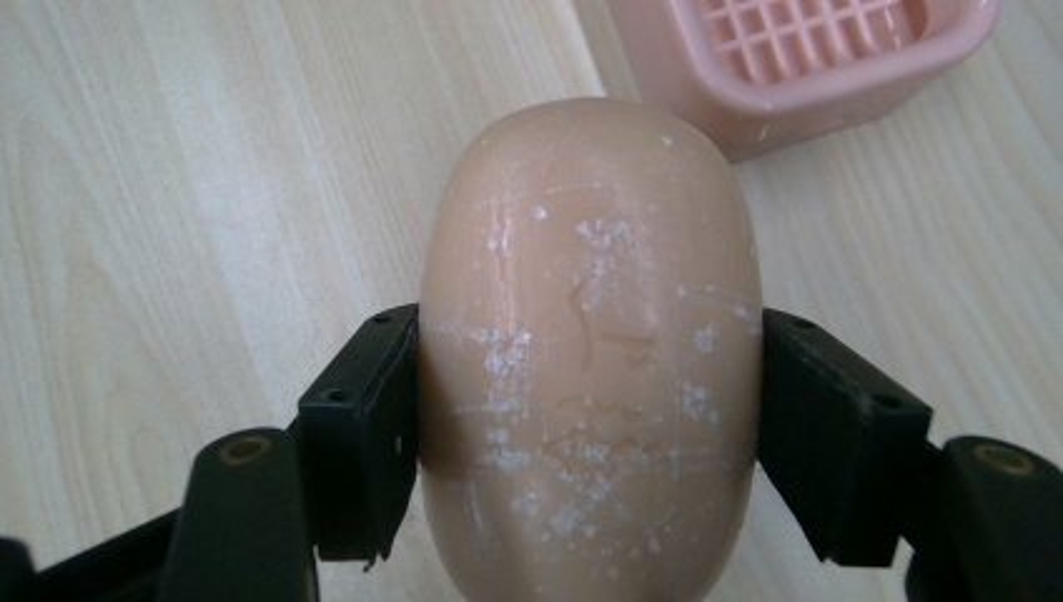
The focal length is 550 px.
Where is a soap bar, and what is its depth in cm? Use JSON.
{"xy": [587, 357], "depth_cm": 7.2}
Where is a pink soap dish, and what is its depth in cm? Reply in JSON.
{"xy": [775, 71], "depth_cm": 13.9}
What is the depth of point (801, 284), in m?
0.16
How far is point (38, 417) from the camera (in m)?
0.15
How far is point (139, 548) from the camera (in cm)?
6.1
